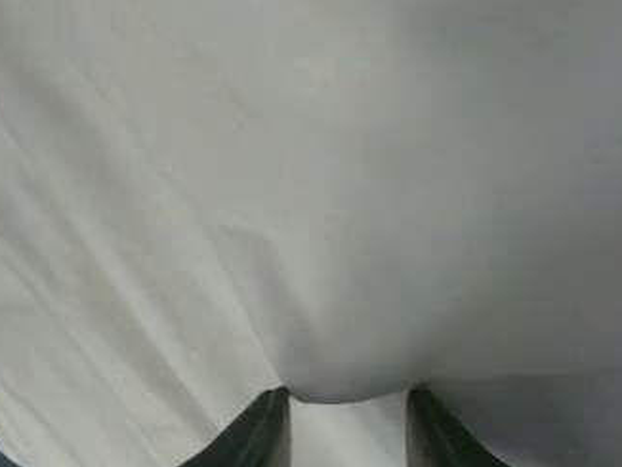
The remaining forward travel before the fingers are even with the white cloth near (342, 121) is 2.1 centimeters.
